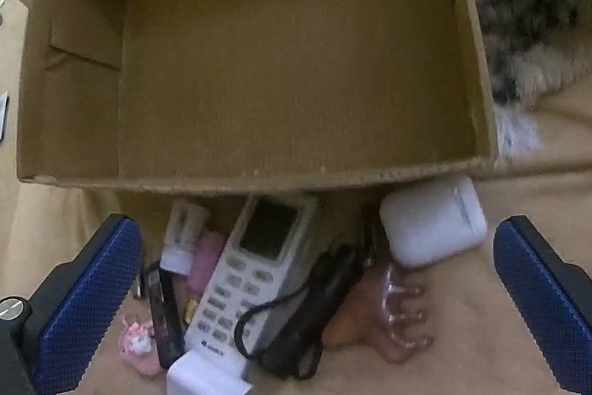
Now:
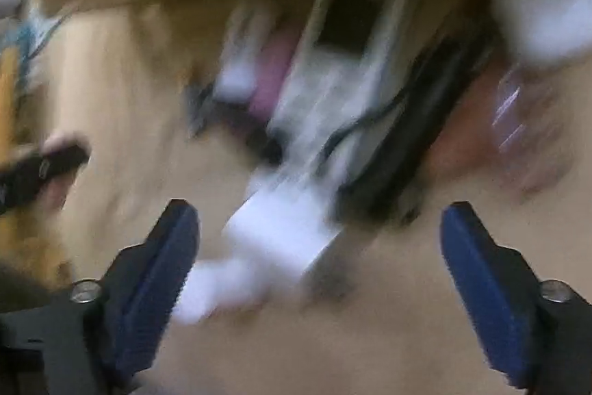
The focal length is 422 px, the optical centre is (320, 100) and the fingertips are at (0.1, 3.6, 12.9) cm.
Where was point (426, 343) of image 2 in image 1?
out of view
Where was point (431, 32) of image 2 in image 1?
[332, 238]
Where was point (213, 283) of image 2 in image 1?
out of view
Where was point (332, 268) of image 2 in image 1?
out of view
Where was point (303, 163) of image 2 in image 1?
[225, 333]
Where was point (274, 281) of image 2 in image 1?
out of view
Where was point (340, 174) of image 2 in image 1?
[254, 342]
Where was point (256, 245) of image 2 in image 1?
[186, 392]
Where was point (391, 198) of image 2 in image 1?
[294, 361]
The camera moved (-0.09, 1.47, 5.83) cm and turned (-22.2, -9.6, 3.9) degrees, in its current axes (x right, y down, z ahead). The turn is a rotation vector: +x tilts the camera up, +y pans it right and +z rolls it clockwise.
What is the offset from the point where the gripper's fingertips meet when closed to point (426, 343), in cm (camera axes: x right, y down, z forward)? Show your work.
Match in image 1: out of view, so can't triangulate
Estimated depth ≈ 15.9 cm
Right of the camera ≈ 4.7 cm
Down from the camera ≈ 10.7 cm
Offset = (right, down, depth) - fingertips = (4.7, 10.7, 15.9) - (0.1, 3.6, 12.9) = (4.6, 7.1, 3.0) cm
Would closing now pinch that exact spot? no
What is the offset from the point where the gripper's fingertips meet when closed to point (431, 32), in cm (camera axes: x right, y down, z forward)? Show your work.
Match in image 1: (332, 238)
Lens distortion: too large to triangulate
Estimated depth ≈ 18.2 cm
Right of the camera = (x - centre x) * depth / focal length = (431 - 320) * 18.2 / 422 = 4.8 cm
Down from the camera = (y - centre y) * depth / focal length = (32 - 100) * 18.2 / 422 = -2.9 cm
Offset = (right, down, depth) - fingertips = (4.8, -2.9, 18.2) - (0.1, 3.6, 12.9) = (4.7, -6.5, 5.3) cm
Would closing now pinch that exact spot? no
